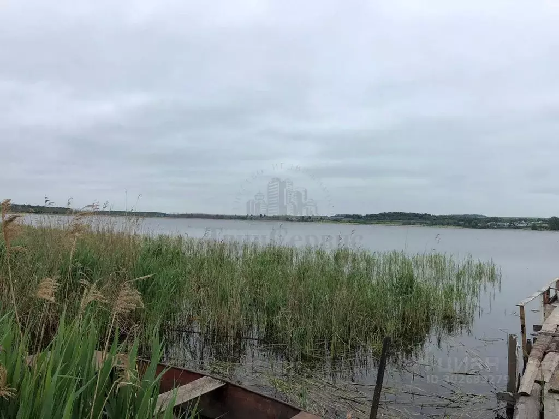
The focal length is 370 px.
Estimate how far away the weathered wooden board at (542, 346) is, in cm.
452.7
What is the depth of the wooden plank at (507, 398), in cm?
398.3
